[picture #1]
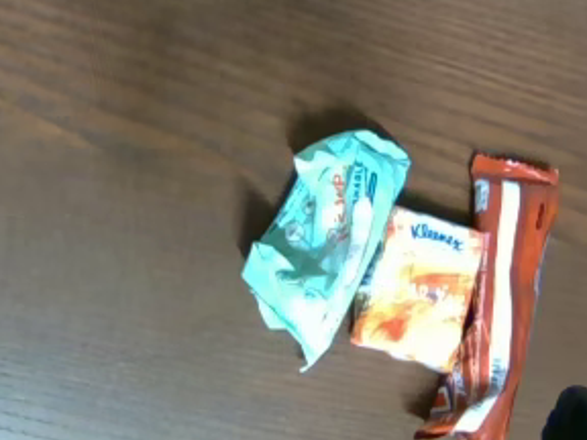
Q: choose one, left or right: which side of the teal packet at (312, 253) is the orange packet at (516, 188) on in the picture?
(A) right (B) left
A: (A)
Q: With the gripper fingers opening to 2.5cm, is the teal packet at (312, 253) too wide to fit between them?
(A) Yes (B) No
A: (A)
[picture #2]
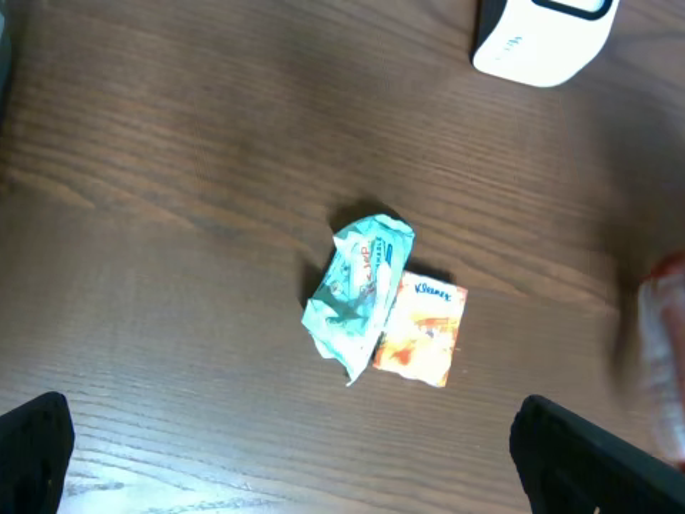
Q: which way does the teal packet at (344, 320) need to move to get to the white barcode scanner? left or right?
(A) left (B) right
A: (B)
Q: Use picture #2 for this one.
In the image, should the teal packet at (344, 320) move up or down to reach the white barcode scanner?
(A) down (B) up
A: (B)
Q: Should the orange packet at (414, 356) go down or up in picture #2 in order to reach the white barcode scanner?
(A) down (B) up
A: (B)
